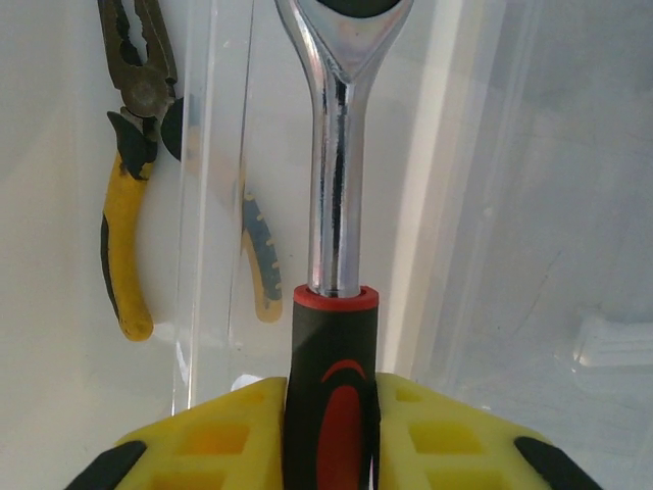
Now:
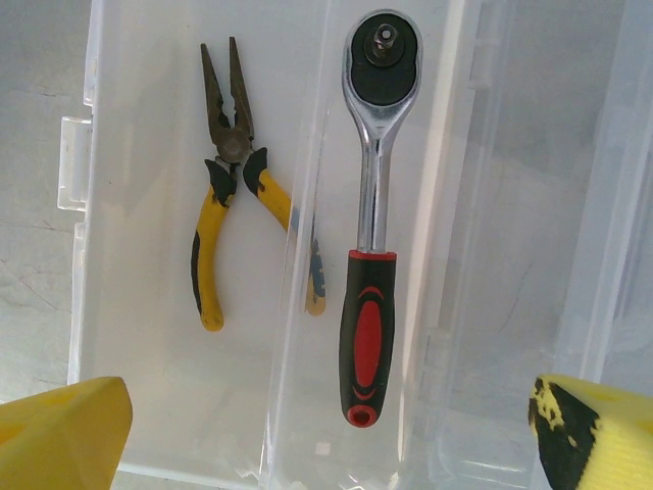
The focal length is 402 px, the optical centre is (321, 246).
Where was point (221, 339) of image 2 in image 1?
[154, 351]
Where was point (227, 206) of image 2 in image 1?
[143, 179]
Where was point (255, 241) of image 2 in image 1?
[188, 226]
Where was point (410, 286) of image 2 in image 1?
[397, 283]
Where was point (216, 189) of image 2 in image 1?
[125, 156]
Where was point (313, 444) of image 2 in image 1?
hidden
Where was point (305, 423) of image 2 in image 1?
hidden
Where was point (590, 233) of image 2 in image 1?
[640, 212]
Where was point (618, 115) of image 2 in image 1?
out of view
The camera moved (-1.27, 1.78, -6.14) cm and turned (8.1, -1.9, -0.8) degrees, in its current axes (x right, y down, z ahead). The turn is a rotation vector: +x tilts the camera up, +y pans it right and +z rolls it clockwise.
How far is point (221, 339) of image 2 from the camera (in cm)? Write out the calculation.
In image 1: (154, 351)
Lens distortion: small
Corrected for the turn = (154, 351) rotated by (-8.1, 1.9, 0.8) degrees = (160, 410)
Shift in y = 410 - 339 = 71 px
Pixels from centre = 410 - 246 = 164 px
Depth = (focal length * move down - pixels from centre * move ahead) / shift = (402 * 1.78 - 164 * (-6.14)) / 71 = (715.56 - (-1006.96)) / 71 = 1722.52 / 71 = 24.3 cm
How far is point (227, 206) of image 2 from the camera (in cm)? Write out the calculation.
In image 1: (143, 179)
Lens distortion: small
Corrected for the turn = (143, 179) rotated by (-8.1, 1.9, 0.8) degrees = (162, 235)
Shift in x = 162 - 227 = -65 px
Pixels from centre = 162 - 321 = -159 px
Depth = (focal length * move right - pixels from centre * move ahead) / shift = (402 * (-1.27) - (-159) * (-6.14)) / (-65) = (-510.54 - 976.26) / (-65) = -1486.8 / (-65) = 22.9 cm
